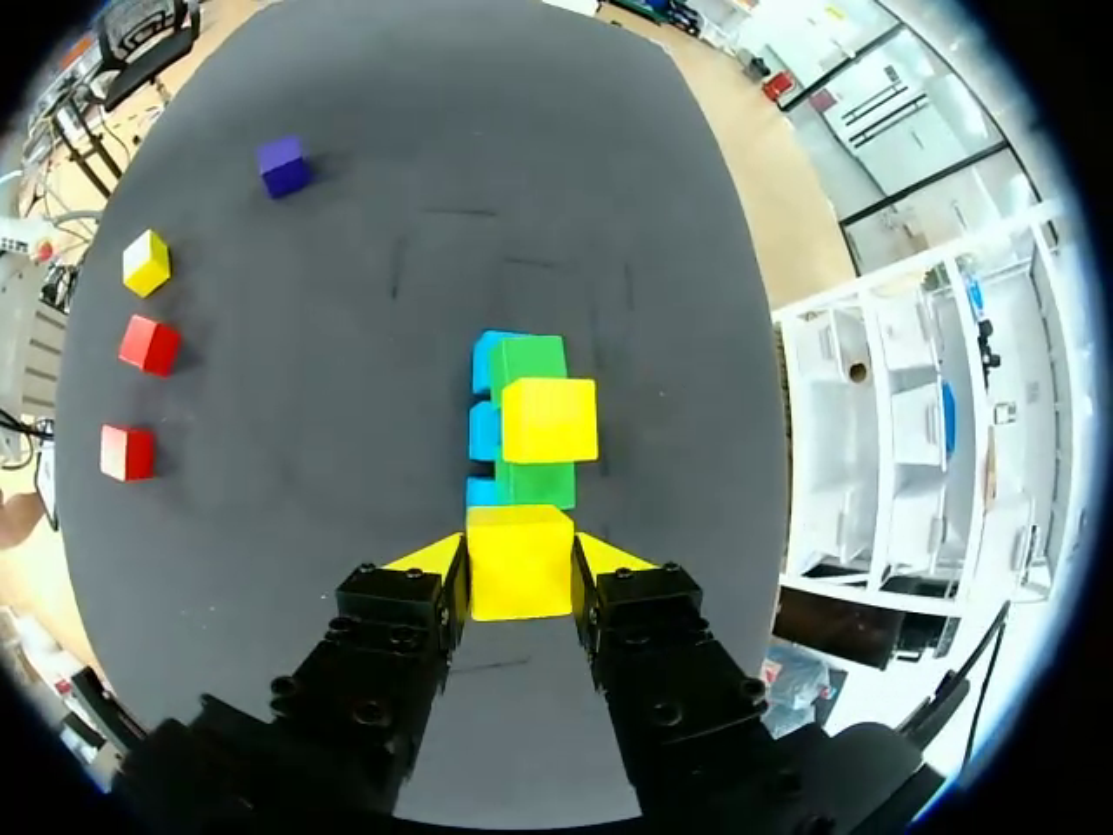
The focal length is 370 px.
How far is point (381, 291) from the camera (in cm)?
20.1
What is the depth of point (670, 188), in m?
0.288
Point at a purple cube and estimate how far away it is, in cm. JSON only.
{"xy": [284, 169], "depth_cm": 16.2}
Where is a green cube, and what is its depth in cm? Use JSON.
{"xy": [519, 357], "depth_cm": 16.1}
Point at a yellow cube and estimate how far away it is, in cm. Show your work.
Location: (550, 427)
Opposite edges: (550, 380), (550, 461)
Size in the image = 461 - 380 = 81 px
Actual size ≈ 2.9 cm
Distance = focal length · actual size / size in the image = 370 · 2.9 / 81 = 13.2 cm
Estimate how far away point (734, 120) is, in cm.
162.0
